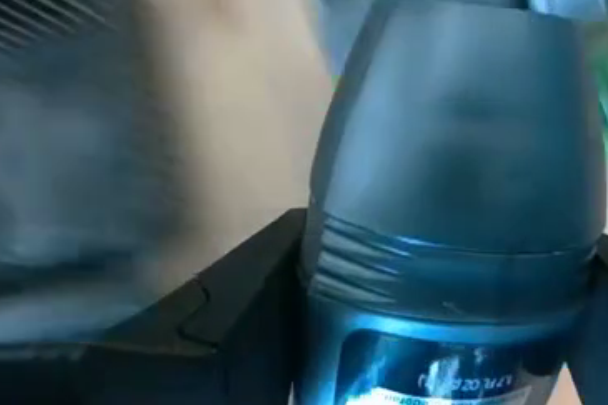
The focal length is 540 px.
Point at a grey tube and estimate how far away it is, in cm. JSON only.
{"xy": [453, 195], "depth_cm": 7.0}
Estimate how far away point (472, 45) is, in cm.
7.5
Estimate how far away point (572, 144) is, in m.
0.075
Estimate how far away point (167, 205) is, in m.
0.197
